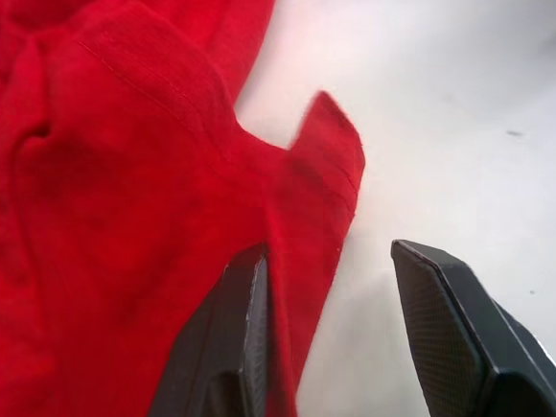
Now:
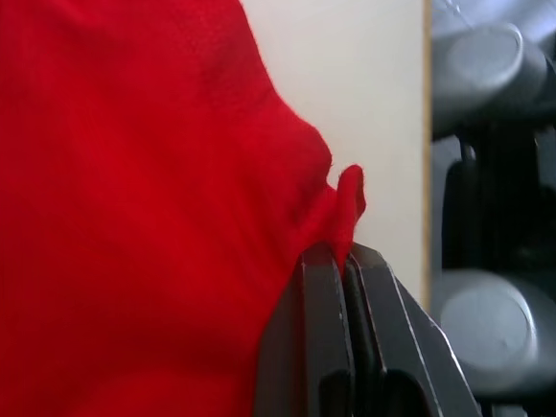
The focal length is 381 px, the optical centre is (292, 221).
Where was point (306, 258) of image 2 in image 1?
on the gripper
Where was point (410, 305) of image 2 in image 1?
on the gripper
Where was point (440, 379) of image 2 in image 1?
on the gripper
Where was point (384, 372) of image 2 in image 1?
on the gripper
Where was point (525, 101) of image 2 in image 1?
out of view
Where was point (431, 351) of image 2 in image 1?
on the gripper
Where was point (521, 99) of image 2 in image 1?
out of view
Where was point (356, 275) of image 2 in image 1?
on the gripper
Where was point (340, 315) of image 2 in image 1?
on the gripper
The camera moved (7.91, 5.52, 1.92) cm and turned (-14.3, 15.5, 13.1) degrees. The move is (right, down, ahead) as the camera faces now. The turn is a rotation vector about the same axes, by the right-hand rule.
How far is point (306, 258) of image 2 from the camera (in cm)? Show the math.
In image 1: it moves with the camera, so can't triangulate
Depth ≈ 7.7 cm
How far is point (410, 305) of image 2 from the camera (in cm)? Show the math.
In image 1: it moves with the camera, so can't triangulate
Depth ≈ 6.7 cm
